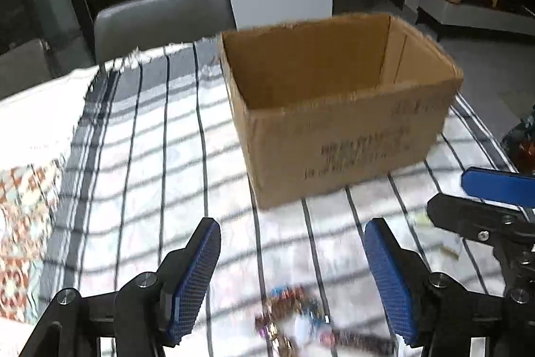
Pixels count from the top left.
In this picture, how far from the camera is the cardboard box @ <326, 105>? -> Somewhere near 229 mm.
